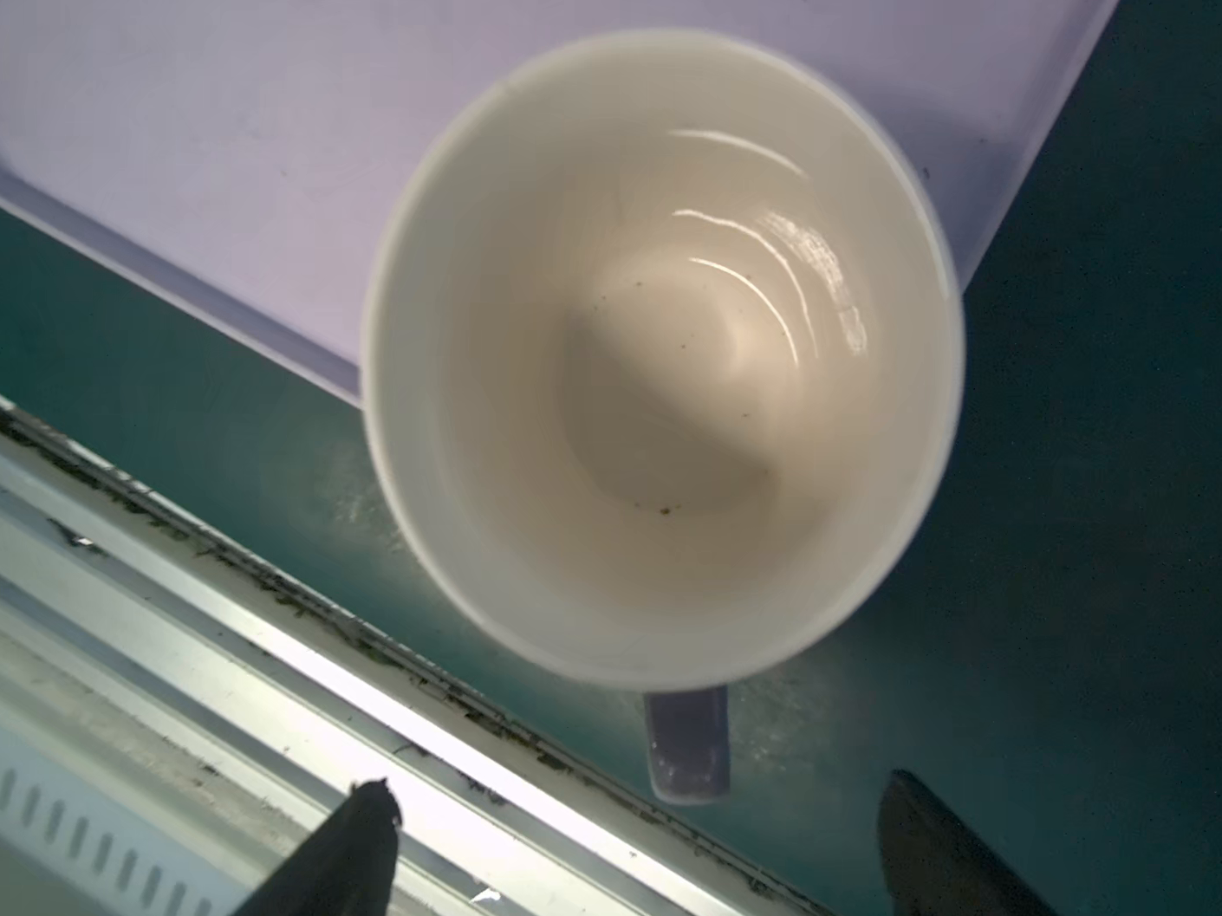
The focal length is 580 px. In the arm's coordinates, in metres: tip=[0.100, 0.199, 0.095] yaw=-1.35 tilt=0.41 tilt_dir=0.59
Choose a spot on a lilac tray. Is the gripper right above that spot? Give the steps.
Lilac tray: at (206, 136)
Spot straight below the gripper: (632, 749)
Offset right in the image: about -0.143 m
Offset up in the image: about 0.142 m
Image right, in the arm's axes = (cos(yaw), sin(yaw)) = (cos(-1.35), sin(-1.35)) = (0.219, -0.976)
Image up, in the arm's axes = (-sin(yaw), cos(yaw)) = (0.976, 0.219)
Move = offset right * image right + offset up * image up = -0.143 * (0.219, -0.976) + 0.142 * (0.976, 0.219) = (0.107, 0.171) m
Goal = tip + move = (0.100, 0.199) + (0.107, 0.171) = (0.207, 0.370) m
Distance to move = sqrt(0.107^2 + 0.171^2) = 0.202 m
Lined up (within 0.02 m)? 0.202 >= 0.02, so no
